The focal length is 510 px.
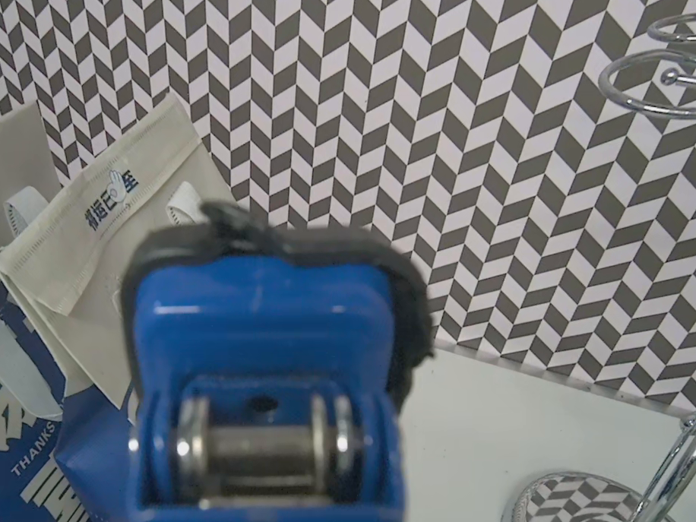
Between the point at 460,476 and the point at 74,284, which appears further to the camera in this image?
the point at 460,476

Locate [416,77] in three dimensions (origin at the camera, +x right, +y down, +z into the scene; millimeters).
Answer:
(53, -146, 508)

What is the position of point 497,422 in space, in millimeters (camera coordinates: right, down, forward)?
(147, 158, 552)

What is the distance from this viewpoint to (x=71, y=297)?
0.243m

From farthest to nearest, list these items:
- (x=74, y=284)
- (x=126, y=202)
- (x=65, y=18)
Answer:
(x=65, y=18)
(x=126, y=202)
(x=74, y=284)

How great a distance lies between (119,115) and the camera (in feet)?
1.916

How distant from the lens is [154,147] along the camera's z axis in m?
0.333

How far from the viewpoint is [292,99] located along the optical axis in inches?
21.24

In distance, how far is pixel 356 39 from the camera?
50.3 centimetres

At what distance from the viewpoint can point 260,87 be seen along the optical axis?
540mm

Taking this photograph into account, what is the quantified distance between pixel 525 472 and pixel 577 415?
10.3 cm

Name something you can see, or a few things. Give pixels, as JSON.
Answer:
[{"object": "blue stapler", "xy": [264, 508]}]

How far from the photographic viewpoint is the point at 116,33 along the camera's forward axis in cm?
54.5

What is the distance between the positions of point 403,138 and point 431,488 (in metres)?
0.305

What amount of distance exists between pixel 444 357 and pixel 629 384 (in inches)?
6.89

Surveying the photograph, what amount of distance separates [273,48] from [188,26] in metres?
0.091

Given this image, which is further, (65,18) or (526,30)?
(65,18)

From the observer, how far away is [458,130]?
20.48 inches
